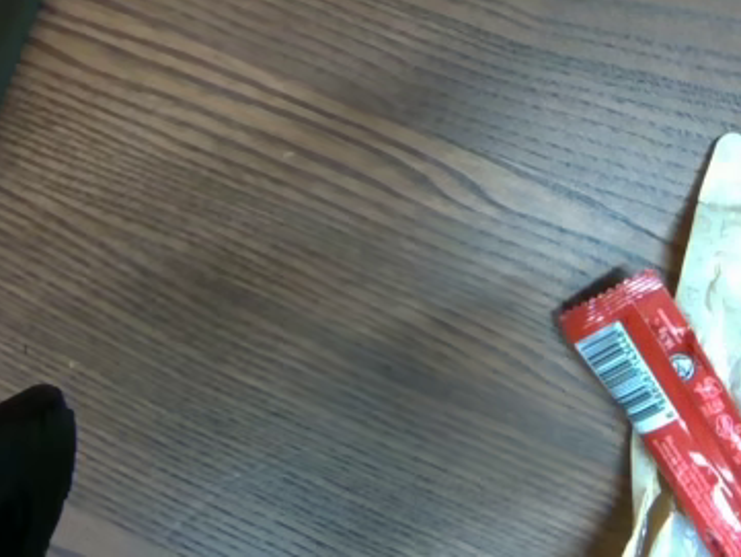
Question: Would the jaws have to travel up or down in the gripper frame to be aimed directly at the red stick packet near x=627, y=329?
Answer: down

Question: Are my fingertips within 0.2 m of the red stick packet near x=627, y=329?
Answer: yes

